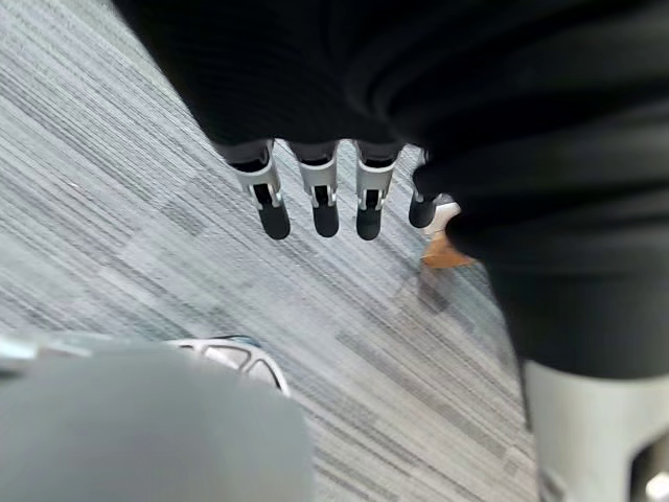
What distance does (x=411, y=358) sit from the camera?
2.175ft

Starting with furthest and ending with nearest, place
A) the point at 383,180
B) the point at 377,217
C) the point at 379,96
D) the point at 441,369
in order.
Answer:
the point at 441,369 > the point at 377,217 > the point at 383,180 > the point at 379,96

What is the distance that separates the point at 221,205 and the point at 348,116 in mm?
497

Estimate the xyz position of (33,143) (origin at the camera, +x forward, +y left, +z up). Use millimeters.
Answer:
(447, 439, 166)

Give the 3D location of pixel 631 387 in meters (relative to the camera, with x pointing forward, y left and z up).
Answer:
(0.060, -0.055, -0.024)

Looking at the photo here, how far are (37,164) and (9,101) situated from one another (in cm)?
9.2

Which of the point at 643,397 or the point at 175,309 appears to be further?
the point at 175,309

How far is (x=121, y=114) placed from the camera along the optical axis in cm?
48.2

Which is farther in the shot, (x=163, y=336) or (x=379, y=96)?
(x=163, y=336)

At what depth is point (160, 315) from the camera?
0.507 metres

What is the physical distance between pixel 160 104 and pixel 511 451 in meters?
0.998

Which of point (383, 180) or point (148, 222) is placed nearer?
point (383, 180)

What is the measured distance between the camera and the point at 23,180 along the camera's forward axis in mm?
445

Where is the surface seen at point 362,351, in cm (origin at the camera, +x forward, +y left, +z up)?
(62.2, -3.6, -17.8)

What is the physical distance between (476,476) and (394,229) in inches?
22.86

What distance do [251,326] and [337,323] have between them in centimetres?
15.9

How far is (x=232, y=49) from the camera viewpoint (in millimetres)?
66

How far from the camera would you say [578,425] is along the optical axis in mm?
67

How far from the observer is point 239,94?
7.7cm

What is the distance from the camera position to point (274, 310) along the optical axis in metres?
0.568

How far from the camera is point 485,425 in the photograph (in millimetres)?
718

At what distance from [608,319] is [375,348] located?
1.964ft

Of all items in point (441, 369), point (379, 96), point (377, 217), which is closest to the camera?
point (379, 96)
